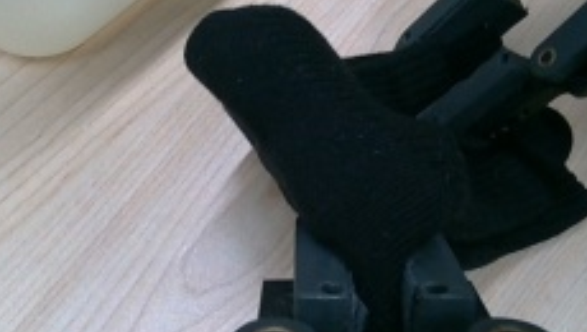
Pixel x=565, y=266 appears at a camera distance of 18.1 centimeters.
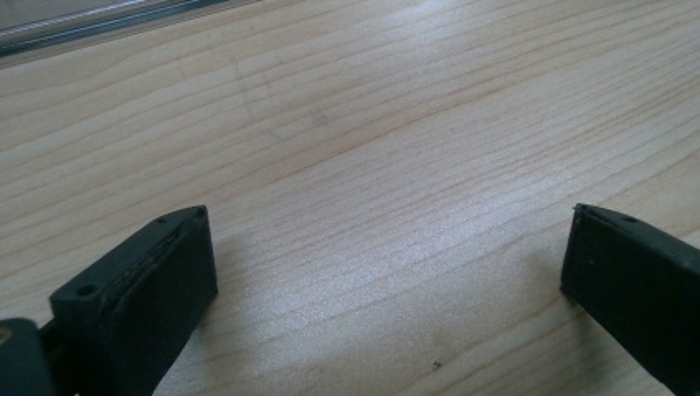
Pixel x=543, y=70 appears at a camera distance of 13.0 centimeters.
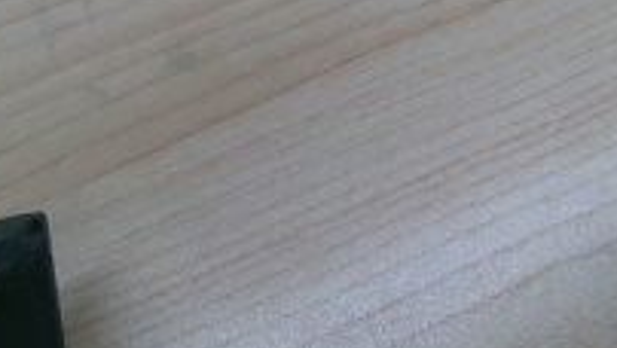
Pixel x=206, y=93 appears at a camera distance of 11.9 centimeters.
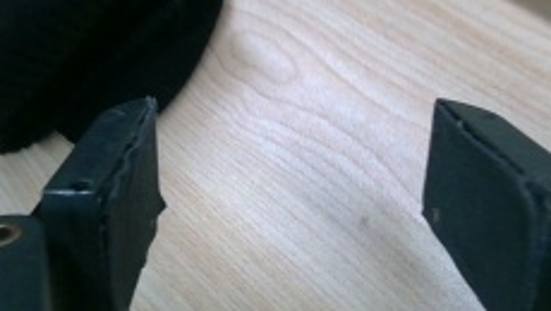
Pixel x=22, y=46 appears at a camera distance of 11.1 centimeters.
